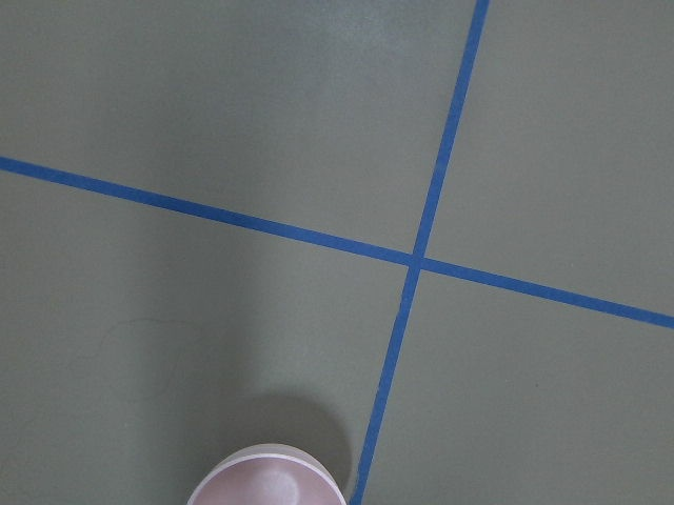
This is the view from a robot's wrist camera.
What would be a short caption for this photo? Pale pink bowl on a blue-lined grey surface
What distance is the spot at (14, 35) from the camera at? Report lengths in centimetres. 36.7
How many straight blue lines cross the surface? Two
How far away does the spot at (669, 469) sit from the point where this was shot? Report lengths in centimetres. 42.4
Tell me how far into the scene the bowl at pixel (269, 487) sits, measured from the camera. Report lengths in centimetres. 40.0
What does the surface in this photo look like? Plain grey with blue lines
